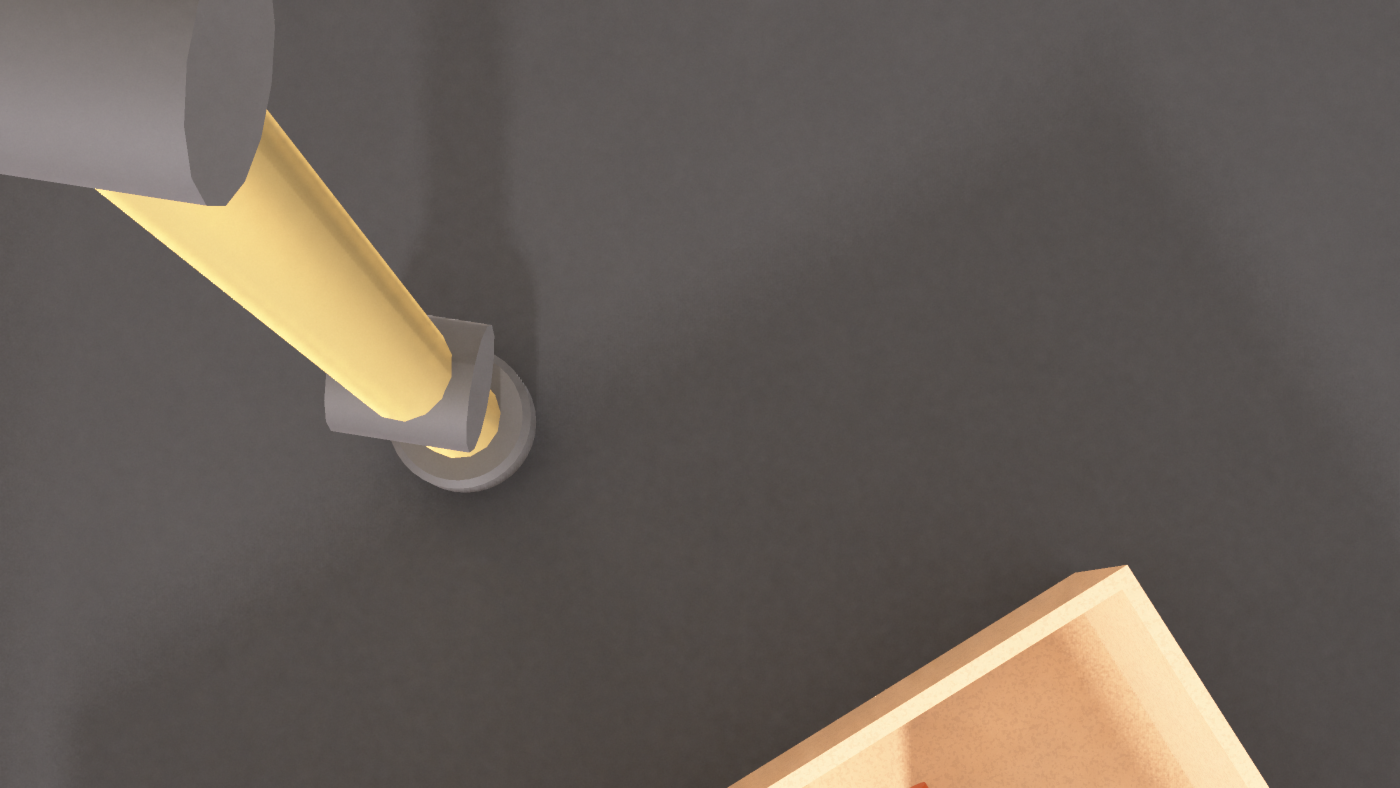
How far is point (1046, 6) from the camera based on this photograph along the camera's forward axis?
0.979 m

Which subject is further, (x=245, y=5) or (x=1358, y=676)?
(x=1358, y=676)

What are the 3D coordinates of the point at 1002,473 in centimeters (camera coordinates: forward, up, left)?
(94.5, -4.3, -16.3)

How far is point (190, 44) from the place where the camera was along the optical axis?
0.341 m

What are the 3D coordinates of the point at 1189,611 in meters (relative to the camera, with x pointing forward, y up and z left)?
(0.935, -0.116, -0.260)

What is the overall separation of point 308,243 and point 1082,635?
0.565 meters

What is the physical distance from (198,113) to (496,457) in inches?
22.39

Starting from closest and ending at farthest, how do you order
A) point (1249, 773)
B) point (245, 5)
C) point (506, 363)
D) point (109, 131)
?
point (109, 131) < point (245, 5) < point (1249, 773) < point (506, 363)

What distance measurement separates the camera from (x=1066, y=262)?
0.960 meters

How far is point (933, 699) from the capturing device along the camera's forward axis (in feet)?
2.663

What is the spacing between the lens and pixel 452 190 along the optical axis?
96.8 cm

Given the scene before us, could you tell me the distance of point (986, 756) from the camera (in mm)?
923

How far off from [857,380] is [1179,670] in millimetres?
238

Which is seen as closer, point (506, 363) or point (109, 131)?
point (109, 131)

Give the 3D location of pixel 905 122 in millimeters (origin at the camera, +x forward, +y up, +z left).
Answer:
(971, 150, -114)

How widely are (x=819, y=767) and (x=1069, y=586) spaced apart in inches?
6.62

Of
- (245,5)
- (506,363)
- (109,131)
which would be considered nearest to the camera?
(109,131)

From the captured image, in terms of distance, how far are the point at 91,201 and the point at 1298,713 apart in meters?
0.708

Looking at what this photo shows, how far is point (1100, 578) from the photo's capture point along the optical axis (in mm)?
831

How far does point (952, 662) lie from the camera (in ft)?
2.825

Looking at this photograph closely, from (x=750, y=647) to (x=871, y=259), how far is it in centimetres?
22.0

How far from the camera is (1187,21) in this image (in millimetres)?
978
